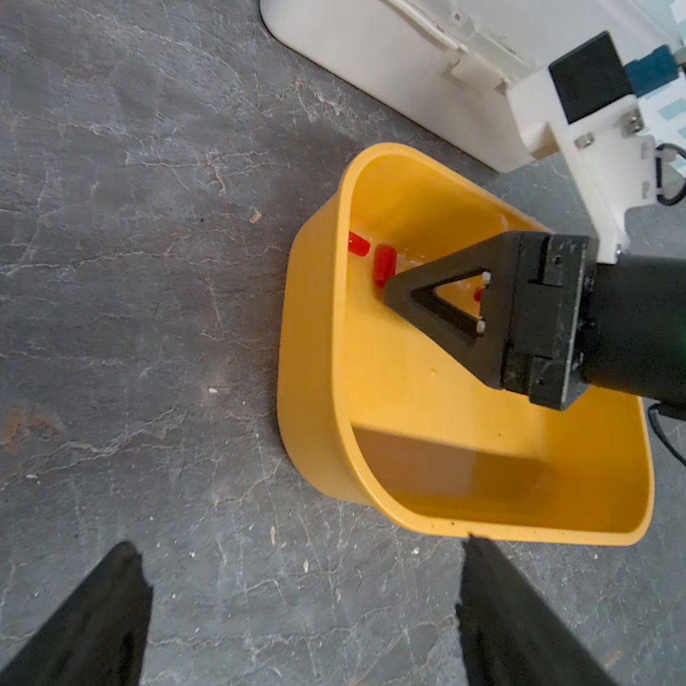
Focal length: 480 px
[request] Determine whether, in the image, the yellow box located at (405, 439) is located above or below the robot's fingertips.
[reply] Above.
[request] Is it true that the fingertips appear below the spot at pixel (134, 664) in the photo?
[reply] No.
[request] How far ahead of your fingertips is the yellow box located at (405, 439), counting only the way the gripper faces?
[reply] 14.3 cm.
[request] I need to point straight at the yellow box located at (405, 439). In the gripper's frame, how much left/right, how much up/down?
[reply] 6.2 cm to the right, then 9.7 cm down.
